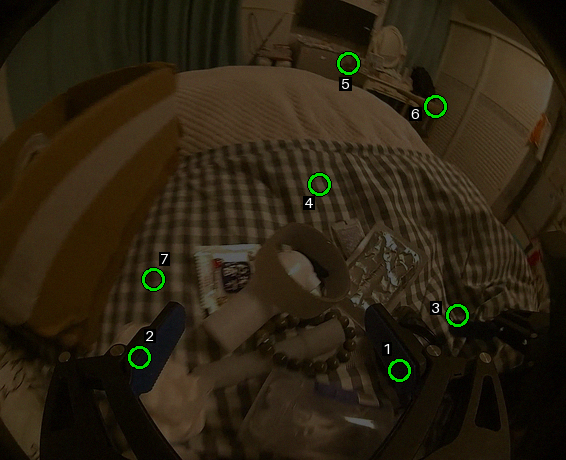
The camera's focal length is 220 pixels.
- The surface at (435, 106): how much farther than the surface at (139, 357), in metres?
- about 1.054 meters
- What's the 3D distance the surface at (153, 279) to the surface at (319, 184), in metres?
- about 0.206 meters
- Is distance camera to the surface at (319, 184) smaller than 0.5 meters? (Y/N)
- Y
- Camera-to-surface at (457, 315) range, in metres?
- about 0.184 meters
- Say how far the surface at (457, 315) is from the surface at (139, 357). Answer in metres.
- about 0.299 meters
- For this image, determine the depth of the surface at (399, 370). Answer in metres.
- about 0.064 meters
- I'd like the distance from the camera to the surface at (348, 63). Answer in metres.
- about 1.476 meters
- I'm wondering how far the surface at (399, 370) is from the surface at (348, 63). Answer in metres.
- about 2.346 meters
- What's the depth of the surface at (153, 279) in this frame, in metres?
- about 0.176 meters
